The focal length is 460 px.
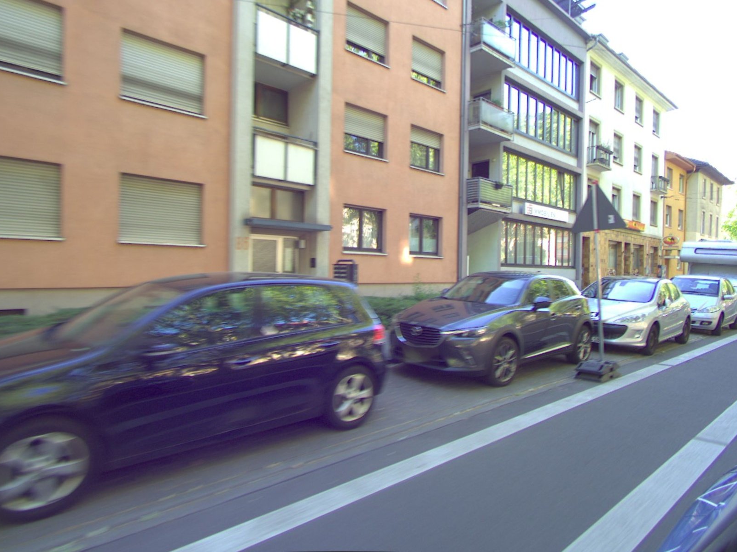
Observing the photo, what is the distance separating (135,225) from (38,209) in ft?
5.71

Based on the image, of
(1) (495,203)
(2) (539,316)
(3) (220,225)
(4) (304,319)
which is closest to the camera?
(4) (304,319)

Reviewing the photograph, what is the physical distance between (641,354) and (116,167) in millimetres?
11001

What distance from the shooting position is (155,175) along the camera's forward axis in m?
9.71

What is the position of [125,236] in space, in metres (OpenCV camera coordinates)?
(-5.10, -0.80, 9.32)

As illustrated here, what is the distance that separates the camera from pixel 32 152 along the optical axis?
7999 millimetres

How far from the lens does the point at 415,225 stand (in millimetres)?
16109

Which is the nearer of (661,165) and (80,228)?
(80,228)

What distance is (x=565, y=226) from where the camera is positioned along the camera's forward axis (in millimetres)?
23366

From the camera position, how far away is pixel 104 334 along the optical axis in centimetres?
320

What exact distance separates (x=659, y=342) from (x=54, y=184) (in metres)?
12.3

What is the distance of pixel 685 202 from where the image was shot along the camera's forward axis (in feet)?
123

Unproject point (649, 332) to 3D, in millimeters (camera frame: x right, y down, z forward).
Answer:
(5433, 1056, 9188)

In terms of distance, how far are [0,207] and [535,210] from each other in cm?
1904

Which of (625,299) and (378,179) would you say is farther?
(378,179)

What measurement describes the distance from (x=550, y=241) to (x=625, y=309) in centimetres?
1369

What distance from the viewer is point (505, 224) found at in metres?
20.1

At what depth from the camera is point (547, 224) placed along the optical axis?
22.6 m

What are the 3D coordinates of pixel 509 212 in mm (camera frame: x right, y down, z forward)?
(5784, -2526, 19151)

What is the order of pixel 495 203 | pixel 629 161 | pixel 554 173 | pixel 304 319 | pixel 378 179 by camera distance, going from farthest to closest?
pixel 629 161
pixel 554 173
pixel 495 203
pixel 378 179
pixel 304 319

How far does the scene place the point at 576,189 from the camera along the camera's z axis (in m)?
24.6

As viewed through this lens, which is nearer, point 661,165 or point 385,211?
point 385,211

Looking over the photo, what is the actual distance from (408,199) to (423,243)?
1698 mm
